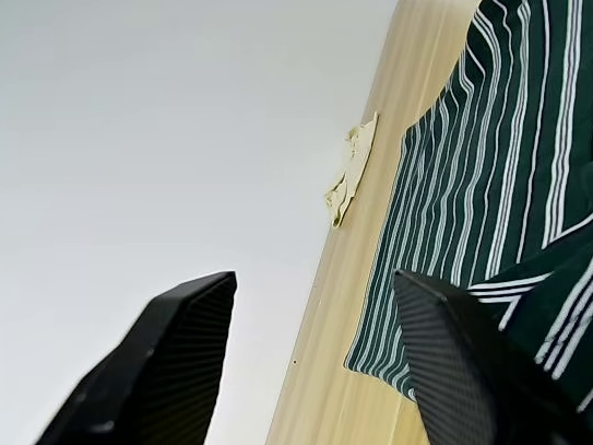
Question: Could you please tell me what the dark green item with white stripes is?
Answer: A piece of striped fabric.

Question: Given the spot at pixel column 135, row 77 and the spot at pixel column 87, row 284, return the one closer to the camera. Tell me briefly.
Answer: The spot at pixel column 87, row 284.

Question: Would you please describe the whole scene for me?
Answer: Two black, ridged gripper fingers reach in from the bottom of the view over a light wood-look surface beside a plain, pale area. Striped fabric is spread over the right side, with some folds in it. A small, crumpled, cream-coloured scrap lies near the edge of the wood-look surface.

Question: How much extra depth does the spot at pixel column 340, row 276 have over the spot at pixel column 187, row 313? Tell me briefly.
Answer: by 468 mm

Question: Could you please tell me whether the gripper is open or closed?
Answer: It is open.

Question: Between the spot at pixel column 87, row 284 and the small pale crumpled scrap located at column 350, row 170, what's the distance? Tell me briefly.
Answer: Approximately 561 mm.

